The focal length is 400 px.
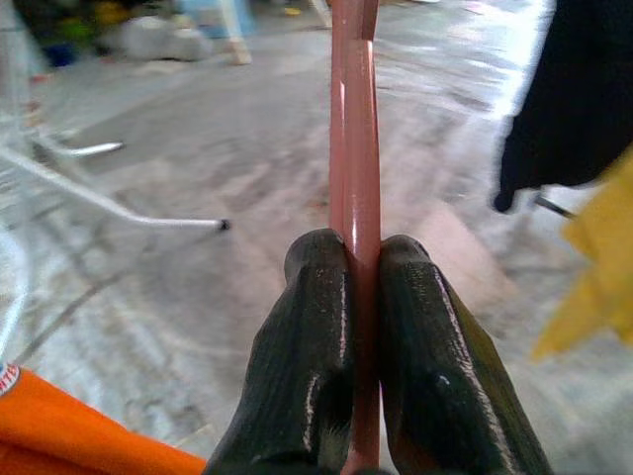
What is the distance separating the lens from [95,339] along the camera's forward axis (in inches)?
33.39

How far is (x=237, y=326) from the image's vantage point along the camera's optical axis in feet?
2.83

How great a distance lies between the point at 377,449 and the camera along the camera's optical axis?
82 mm

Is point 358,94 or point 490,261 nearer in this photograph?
point 358,94

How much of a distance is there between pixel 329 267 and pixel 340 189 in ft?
0.09

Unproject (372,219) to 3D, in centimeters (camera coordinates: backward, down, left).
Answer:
(-9.1, -0.3, -1.3)

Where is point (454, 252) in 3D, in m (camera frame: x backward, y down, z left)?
(-0.985, 0.047, -0.338)

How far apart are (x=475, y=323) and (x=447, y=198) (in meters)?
1.10

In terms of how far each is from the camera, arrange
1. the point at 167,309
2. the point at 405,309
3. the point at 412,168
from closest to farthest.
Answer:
the point at 405,309
the point at 167,309
the point at 412,168

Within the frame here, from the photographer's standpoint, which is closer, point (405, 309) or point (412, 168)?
point (405, 309)

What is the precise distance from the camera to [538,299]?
2.949 ft

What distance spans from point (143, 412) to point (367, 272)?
823 mm

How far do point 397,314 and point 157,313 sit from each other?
90.8 cm

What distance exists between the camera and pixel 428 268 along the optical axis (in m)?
0.07

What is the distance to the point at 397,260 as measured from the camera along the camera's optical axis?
0.256 feet

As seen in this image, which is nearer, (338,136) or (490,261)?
(338,136)

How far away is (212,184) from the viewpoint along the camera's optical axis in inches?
44.93

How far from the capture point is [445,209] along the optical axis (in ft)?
3.55

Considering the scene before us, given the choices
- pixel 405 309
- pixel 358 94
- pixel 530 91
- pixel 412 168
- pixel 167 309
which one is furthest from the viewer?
pixel 412 168

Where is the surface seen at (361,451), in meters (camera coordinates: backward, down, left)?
(-0.081, 0.044, -0.009)

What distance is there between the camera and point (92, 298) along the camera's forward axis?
911 mm

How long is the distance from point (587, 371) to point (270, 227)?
75.7 centimetres

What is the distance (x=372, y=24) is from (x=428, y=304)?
0.08 meters
